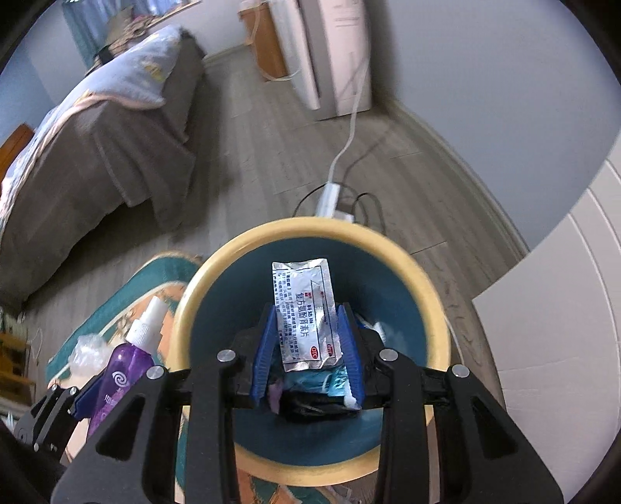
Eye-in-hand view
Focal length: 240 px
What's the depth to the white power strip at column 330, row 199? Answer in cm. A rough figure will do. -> 51 cm
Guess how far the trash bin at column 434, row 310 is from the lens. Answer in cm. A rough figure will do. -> 19 cm
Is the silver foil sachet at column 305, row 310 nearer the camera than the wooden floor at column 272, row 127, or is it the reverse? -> the silver foil sachet
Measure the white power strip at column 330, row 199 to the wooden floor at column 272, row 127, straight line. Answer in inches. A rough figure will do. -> 20 in
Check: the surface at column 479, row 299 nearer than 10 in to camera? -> no
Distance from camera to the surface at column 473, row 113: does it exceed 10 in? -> yes
